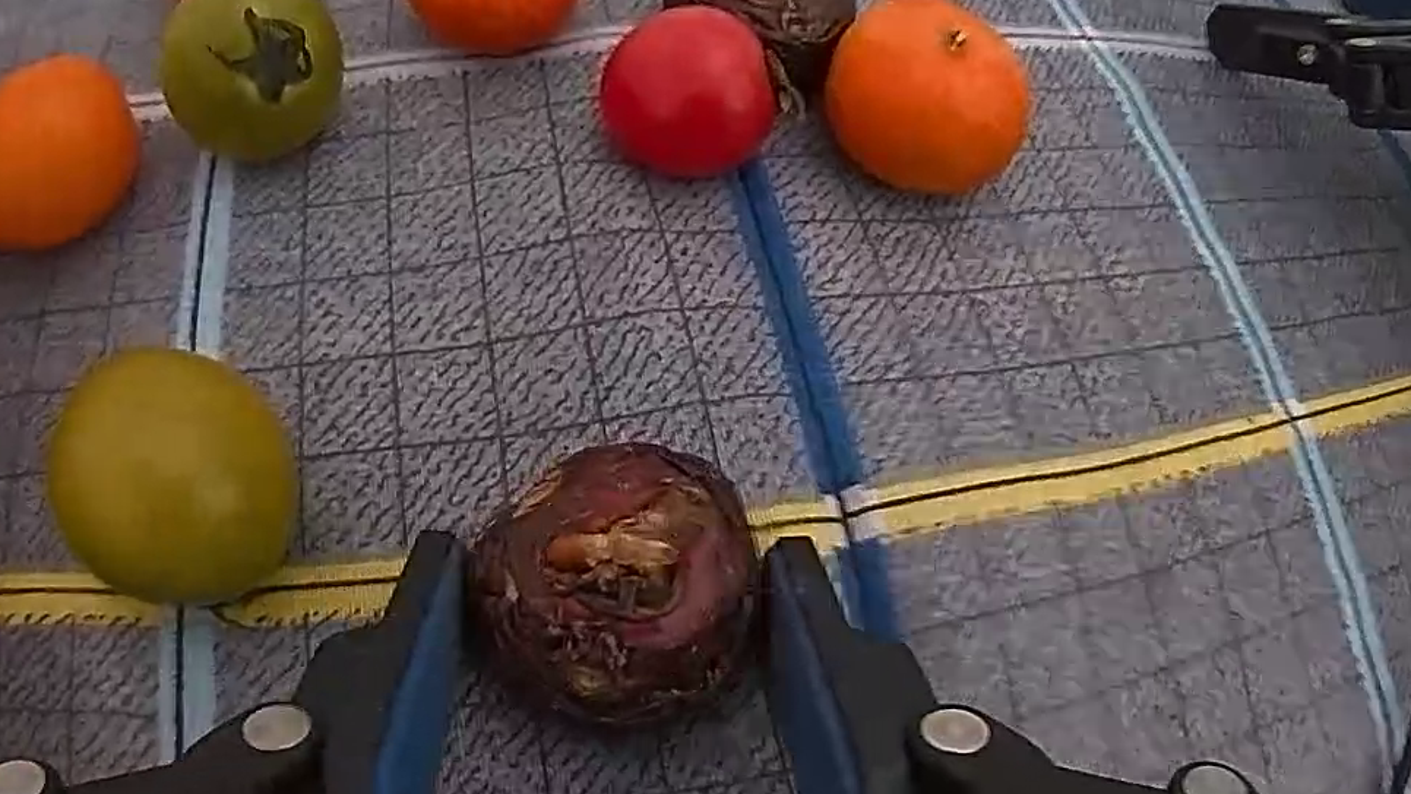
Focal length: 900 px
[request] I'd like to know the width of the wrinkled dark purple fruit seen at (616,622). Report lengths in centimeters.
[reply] Around 3.7 cm across.
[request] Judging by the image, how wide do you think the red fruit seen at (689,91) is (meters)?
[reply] Close to 0.032 m.
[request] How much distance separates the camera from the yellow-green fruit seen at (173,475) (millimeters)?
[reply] Around 103 mm.
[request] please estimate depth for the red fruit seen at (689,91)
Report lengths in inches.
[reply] The depth is 5.9 in.
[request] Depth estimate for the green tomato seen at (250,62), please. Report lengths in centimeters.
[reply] Roughly 14.5 cm.
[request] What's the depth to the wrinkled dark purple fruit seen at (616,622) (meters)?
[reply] The depth is 0.102 m.
